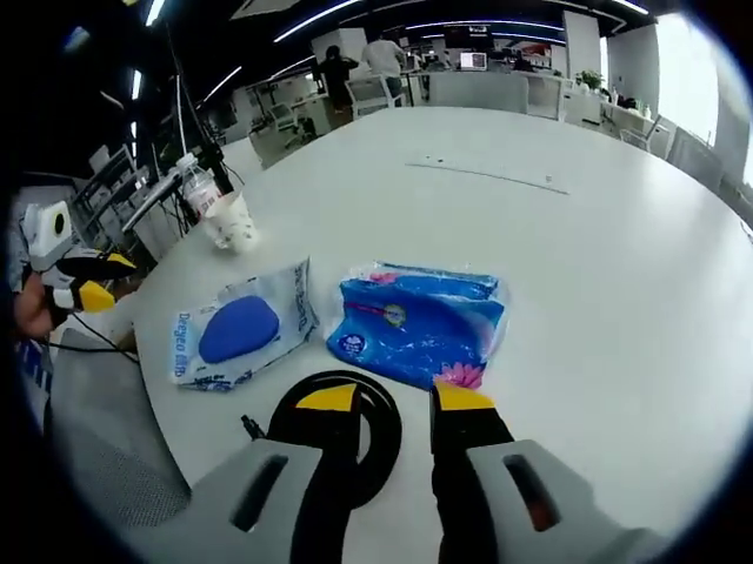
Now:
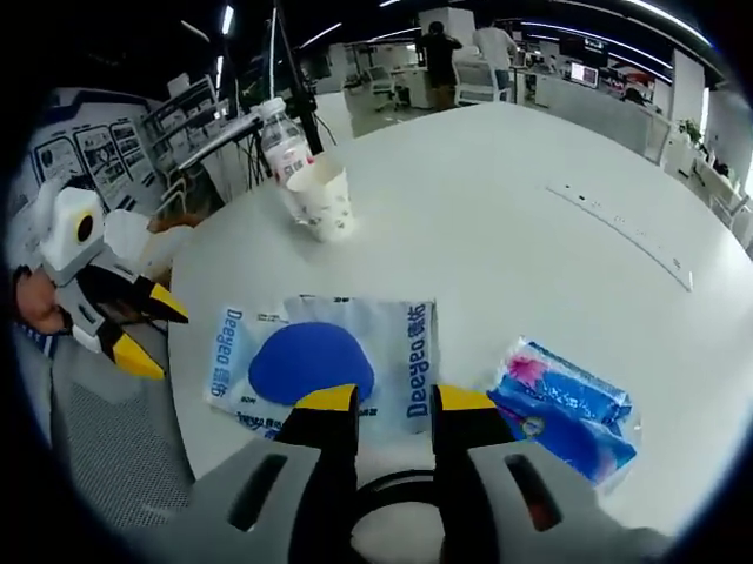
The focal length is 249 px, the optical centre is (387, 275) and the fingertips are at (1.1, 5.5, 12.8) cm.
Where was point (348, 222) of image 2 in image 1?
[253, 233]
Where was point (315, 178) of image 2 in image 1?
[225, 206]
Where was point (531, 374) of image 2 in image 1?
[386, 281]
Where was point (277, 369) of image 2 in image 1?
[217, 339]
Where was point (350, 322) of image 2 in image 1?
[258, 291]
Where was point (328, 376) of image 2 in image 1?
[251, 330]
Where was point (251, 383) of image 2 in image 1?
[201, 357]
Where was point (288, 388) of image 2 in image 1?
[227, 349]
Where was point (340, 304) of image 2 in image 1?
[251, 283]
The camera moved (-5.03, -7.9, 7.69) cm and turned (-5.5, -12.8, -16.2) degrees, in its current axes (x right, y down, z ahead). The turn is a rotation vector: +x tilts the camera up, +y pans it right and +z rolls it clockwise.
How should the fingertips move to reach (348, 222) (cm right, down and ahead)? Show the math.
Same point in image 1: (253, 233)
Lens distortion: too large to triangulate
Depth ≈ 28.2 cm
Right of the camera = (x - centre x) · depth / focal length = (348 - 387) · 28.2 / 249 = -4.4 cm
Down from the camera = (y - centre y) · depth / focal length = (222 - 275) · 28.2 / 249 = -6.0 cm
Offset = (right, down, depth) - fingertips = (-4.4, -6.0, 28.2) - (1.1, 5.5, 12.8) = (-5.5, -11.5, 15.4) cm
Between the fingers? no
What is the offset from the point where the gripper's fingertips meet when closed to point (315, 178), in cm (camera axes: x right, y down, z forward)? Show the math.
Same point in image 1: (225, 206)
Lens distortion: too large to triangulate
Depth ≈ 27.3 cm
Right of the camera ≈ -8.6 cm
Down from the camera ≈ -11.6 cm
Offset = (right, down, depth) - fingertips = (-8.6, -11.6, 27.3) - (1.1, 5.5, 12.8) = (-9.7, -17.1, 14.5) cm
Between the fingers? no
